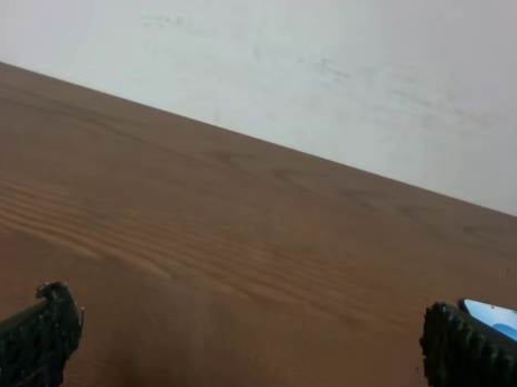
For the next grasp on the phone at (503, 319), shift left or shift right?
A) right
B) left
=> A
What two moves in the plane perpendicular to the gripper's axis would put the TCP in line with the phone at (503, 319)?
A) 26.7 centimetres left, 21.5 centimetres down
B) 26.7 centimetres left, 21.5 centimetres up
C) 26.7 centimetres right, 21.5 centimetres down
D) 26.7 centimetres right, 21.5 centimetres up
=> C
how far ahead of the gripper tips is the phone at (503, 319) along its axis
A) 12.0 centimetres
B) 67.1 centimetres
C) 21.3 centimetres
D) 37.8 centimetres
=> C
